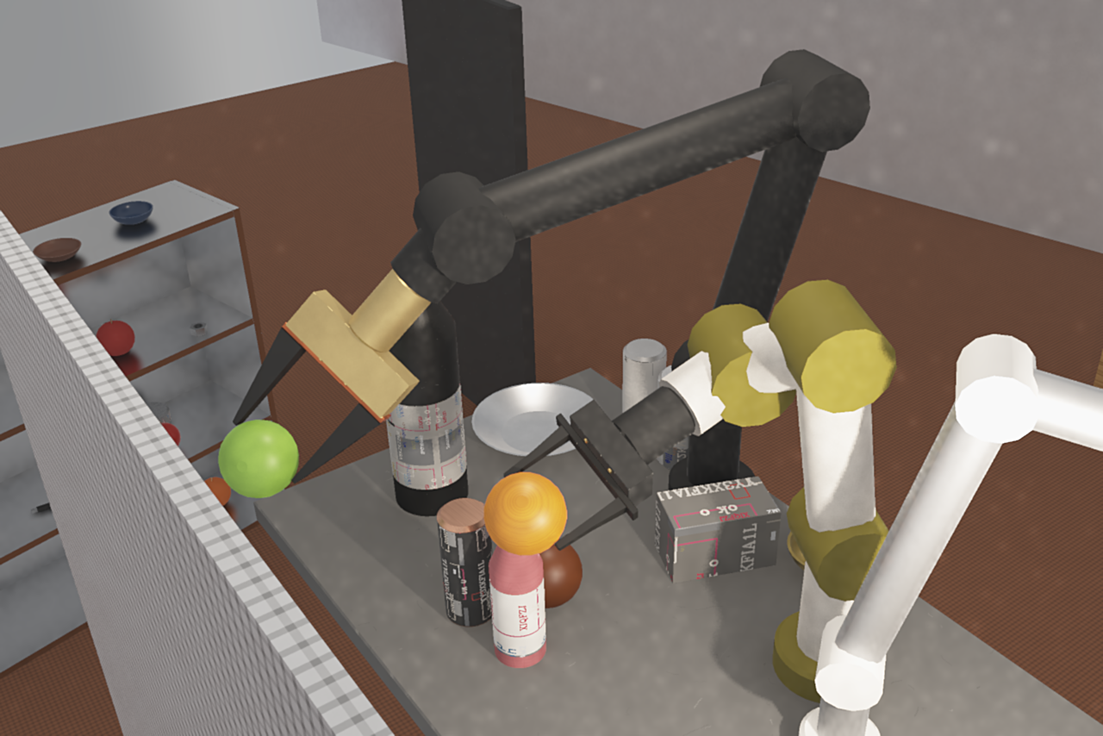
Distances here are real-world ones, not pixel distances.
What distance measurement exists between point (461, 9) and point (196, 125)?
9.814 ft

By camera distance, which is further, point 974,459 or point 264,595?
point 974,459

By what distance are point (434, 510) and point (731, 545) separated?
1.148 feet

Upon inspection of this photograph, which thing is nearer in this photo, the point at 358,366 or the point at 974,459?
the point at 974,459

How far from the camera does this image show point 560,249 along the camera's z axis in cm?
406.2

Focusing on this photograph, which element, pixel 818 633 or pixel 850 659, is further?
pixel 818 633

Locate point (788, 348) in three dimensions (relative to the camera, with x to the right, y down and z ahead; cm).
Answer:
(19.1, -1.6, 93.7)

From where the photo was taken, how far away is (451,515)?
3.787 ft

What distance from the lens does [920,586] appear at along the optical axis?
2.999 feet

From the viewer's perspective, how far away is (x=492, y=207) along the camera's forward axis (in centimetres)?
104.3

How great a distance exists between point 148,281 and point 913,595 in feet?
6.977

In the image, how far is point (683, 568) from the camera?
4.100ft

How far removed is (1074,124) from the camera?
3.819m

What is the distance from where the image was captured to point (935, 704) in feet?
3.631

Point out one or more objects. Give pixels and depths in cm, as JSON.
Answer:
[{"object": "bottle", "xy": [429, 417], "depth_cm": 129.5}, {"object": "plate", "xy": [526, 416], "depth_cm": 153.2}]

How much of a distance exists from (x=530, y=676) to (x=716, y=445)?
33.7 centimetres

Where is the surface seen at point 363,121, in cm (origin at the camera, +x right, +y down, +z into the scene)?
(-84.5, -110.5, 522.3)

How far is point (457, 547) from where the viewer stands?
1.149m
